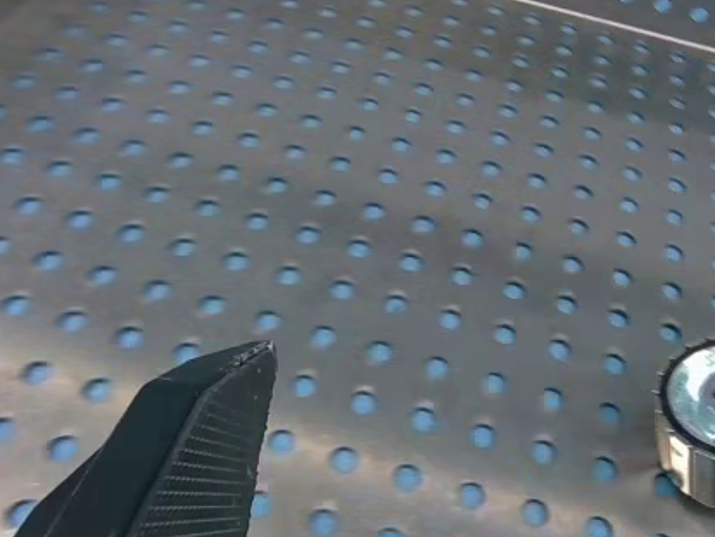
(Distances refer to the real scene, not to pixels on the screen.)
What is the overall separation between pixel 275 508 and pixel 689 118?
21.7 centimetres

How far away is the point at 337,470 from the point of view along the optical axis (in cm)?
16.8

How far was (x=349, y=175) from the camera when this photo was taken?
22.9cm

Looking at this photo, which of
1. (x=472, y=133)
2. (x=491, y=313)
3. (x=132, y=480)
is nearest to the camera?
(x=132, y=480)

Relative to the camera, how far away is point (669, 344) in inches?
7.72

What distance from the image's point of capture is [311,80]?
25.7cm

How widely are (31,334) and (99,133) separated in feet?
0.25

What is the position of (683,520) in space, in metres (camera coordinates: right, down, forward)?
(0.083, 0.064, 0.163)

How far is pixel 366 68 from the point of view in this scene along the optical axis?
264 mm

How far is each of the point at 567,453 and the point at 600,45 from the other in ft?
0.62

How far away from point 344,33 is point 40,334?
0.533 feet

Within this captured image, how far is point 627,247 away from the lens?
0.714ft

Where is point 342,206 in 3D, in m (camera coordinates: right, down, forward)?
(-0.004, -0.020, 0.221)

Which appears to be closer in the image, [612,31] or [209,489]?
[209,489]

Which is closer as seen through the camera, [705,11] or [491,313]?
[491,313]

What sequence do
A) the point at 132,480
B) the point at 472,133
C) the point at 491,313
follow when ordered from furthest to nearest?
the point at 472,133, the point at 491,313, the point at 132,480

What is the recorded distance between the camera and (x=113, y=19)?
270mm

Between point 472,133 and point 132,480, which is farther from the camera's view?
point 472,133

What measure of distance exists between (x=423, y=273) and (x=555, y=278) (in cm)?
4.2

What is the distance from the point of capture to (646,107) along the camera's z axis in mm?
263

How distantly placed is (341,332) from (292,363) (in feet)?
0.05

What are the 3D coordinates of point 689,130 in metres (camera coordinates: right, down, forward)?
(0.131, -0.055, 0.257)

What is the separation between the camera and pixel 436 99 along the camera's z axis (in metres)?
0.26
